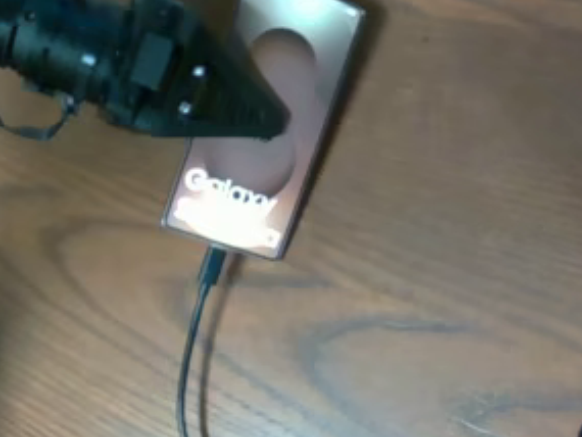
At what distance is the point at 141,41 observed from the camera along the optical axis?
1.075ft

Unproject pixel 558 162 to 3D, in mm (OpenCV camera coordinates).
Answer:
(146, -30, 389)

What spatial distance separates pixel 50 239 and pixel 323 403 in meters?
0.235

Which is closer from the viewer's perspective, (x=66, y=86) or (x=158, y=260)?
(x=66, y=86)

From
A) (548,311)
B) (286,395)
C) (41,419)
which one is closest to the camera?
(548,311)

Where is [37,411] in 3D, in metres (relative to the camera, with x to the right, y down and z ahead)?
(-0.177, 0.135, 0.439)

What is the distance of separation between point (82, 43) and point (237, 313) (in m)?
0.186

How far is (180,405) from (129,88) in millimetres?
200

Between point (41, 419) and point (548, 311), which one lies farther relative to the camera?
point (41, 419)

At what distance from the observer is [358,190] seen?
41.7cm

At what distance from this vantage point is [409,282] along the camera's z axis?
1.288ft

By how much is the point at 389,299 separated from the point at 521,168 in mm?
104

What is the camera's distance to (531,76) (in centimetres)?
40.7

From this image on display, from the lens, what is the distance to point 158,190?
0.459 m

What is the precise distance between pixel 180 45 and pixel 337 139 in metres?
0.132

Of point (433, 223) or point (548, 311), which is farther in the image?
point (433, 223)

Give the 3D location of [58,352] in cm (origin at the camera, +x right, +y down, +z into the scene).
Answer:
(-16.4, 9.4, 44.6)

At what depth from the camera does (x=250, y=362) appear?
40.6cm

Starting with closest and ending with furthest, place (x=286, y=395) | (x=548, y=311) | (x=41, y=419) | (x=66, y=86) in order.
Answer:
1. (x=66, y=86)
2. (x=548, y=311)
3. (x=286, y=395)
4. (x=41, y=419)

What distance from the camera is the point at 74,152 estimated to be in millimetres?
489

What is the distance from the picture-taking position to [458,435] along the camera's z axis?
0.362 metres

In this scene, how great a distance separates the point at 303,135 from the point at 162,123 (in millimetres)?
102

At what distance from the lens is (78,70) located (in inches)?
13.30
